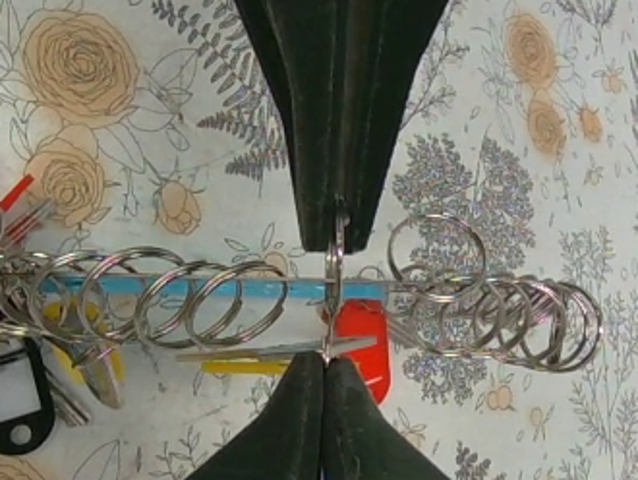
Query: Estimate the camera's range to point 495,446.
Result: ~33.6 cm.
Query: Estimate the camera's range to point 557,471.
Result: ~35.7 cm.
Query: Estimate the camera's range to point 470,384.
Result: ~33.3 cm.
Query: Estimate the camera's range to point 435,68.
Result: ~35.1 cm.
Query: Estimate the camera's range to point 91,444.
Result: ~23.7 cm.
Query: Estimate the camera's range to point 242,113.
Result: ~28.9 cm.
